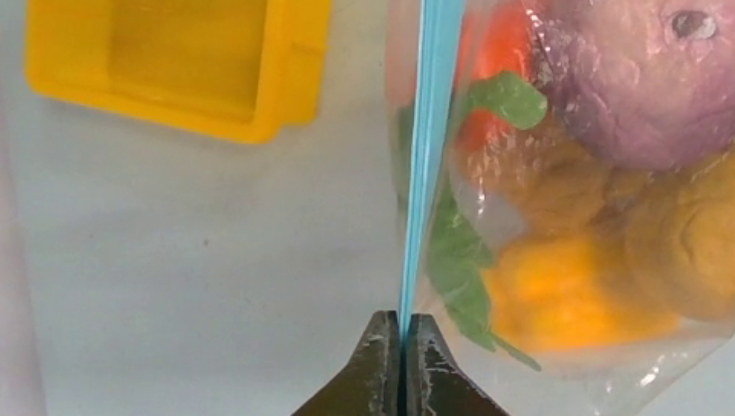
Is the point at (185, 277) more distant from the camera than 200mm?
Yes
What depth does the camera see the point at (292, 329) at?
I'd estimate 464mm.
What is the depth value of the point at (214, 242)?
Approximately 502mm.
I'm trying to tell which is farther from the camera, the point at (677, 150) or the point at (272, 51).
The point at (272, 51) is the more distant one.
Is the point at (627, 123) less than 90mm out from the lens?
No
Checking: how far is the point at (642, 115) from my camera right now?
About 196mm.
